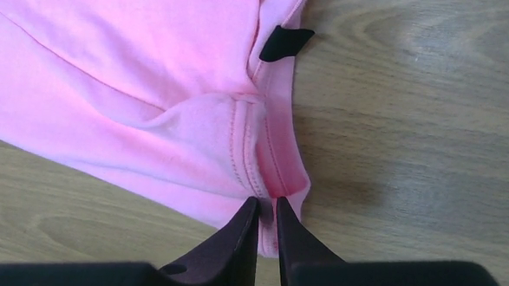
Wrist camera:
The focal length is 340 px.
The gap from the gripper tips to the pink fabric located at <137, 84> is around 9 cm.
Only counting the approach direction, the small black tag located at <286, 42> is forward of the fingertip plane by 5 cm.
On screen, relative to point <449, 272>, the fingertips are higher.
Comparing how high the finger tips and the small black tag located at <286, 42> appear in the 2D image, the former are lower.
